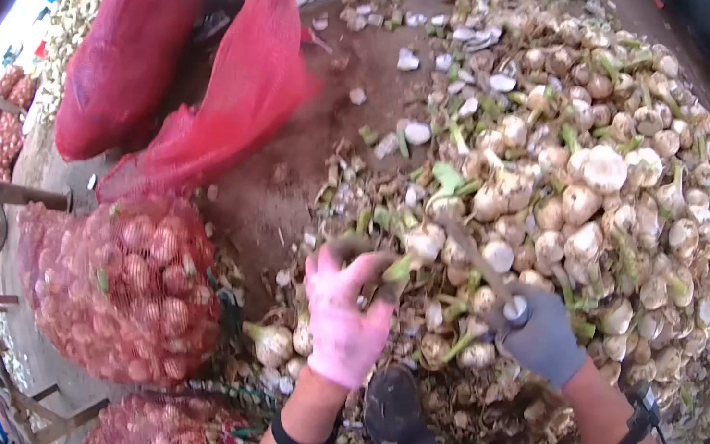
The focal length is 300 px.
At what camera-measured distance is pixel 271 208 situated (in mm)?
512

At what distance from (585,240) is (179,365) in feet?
1.968

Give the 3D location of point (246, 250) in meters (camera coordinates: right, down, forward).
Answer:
(-0.198, 0.049, 0.509)

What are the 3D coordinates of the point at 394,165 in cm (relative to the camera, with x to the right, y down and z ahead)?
(6.5, -9.6, 48.7)

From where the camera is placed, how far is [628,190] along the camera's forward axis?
24.4cm

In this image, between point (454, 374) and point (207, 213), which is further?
point (207, 213)

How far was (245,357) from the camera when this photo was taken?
1.556 ft

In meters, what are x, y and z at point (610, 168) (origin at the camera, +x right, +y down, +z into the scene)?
(0.288, -0.068, 0.240)

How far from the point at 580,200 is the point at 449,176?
0.195m

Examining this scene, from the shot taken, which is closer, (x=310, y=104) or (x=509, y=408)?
(x=509, y=408)

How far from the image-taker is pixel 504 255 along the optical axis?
35.3cm

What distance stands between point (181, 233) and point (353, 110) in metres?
0.355

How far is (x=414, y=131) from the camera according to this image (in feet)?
1.574

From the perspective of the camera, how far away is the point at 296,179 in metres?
0.513

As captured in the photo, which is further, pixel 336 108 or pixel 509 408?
pixel 336 108

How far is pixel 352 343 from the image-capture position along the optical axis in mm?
228

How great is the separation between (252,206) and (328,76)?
0.283 m

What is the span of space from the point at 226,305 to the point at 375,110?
0.438 m

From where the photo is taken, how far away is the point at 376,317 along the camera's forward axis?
0.798ft

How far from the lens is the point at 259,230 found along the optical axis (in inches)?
20.05

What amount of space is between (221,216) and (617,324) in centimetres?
68.7
